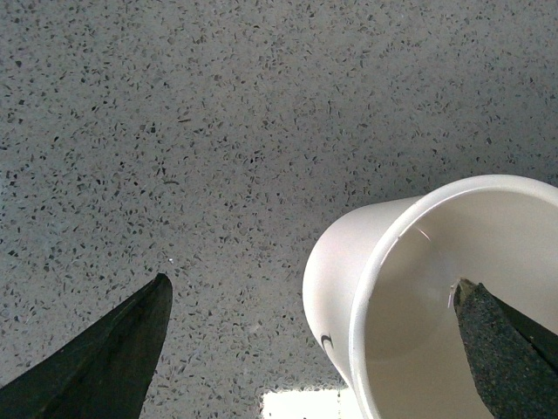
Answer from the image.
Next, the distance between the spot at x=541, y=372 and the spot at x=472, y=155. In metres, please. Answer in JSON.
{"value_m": 0.145}
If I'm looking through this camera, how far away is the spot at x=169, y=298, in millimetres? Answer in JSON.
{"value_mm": 101}
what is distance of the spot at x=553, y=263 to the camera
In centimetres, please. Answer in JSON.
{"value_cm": 11.9}
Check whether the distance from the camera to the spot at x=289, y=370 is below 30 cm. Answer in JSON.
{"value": true}
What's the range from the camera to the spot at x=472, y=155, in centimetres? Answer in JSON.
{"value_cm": 19.0}
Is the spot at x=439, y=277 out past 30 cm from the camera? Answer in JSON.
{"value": false}
